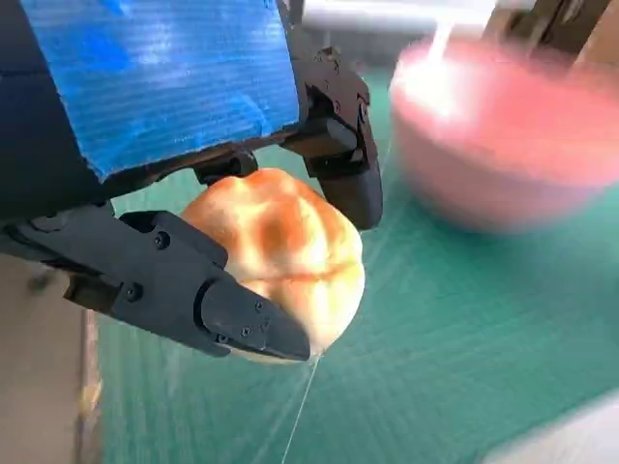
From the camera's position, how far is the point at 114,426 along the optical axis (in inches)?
7.37

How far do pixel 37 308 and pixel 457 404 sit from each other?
25.3 cm

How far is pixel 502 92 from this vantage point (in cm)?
37.0

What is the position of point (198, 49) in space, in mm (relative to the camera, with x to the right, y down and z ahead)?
(-18, -31, 63)

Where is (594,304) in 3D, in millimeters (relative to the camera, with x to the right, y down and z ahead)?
(211, 51, 277)

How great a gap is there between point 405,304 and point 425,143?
0.370 ft

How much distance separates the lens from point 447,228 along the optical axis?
12.54 inches

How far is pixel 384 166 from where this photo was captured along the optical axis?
37.1cm

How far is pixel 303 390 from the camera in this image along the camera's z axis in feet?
0.691

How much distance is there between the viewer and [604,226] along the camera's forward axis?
0.343 metres

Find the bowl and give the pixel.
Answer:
[503,145]

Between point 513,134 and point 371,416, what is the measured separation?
30.9 centimetres

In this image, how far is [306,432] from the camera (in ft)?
0.639

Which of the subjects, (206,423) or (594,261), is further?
(594,261)

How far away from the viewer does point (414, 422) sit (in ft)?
0.669

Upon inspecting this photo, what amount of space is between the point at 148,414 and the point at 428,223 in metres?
0.245

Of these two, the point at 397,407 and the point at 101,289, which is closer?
the point at 101,289

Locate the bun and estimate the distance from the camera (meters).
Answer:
(285,247), 0.121 meters
